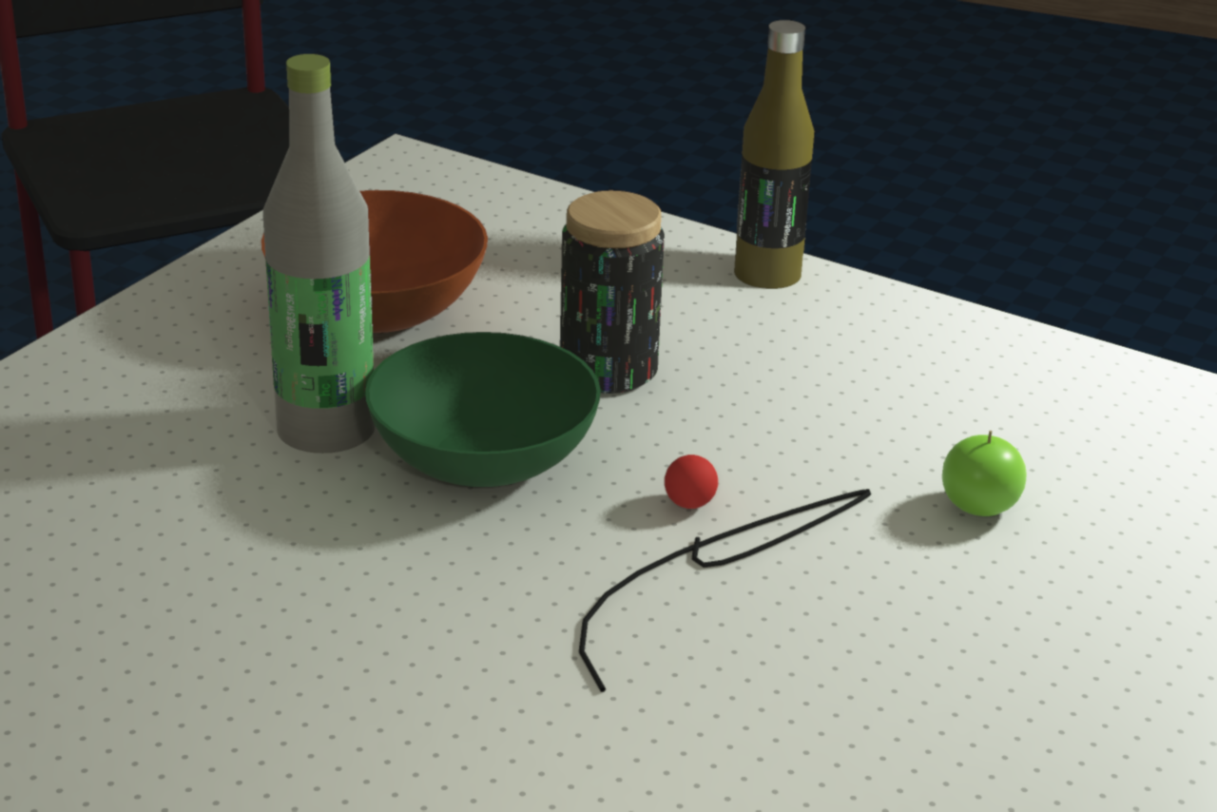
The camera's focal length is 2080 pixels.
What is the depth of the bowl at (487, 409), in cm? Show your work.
Actual span ≈ 17.0 cm
Edge pixels: (369, 409), (596, 409)
Apparent span = 596 − 369 = 227 px
Distance from the camera = focal length × actual span / apparent span = 2080 × 17.0 / 227 = 155.8 cm
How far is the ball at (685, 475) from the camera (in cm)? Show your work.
Actual span ≈ 3.9 cm
Edge pixels: (672, 462), (710, 500)
Apparent span = √((710 − 672)² + (500 − 462)²) = 54 px
Distance from the camera = focal length × actual span / apparent span = 2080 × 3.9 / 54 = 150.2 cm
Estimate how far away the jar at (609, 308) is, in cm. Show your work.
Actual span ≈ 16.0 cm
Edge pixels: (607, 393), (614, 191)
Apparent span = √((614 − 607)² + (393 − 191)²) = 202 px
Distance from the camera = focal length × actual span / apparent span = 2080 × 16.0 / 202 = 164.8 cm
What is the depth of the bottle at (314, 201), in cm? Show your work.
Actual span ≈ 30.7 cm
Edge pixels: (307, 54), (327, 453)
Apparent span = √((327 − 307)² + (453 − 54)²) = 400 px
Distance from the camera = focal length × actual span / apparent span = 2080 × 30.7 / 400 = 159.6 cm
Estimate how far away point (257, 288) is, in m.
1.797
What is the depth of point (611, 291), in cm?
161.0
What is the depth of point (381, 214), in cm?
182.0
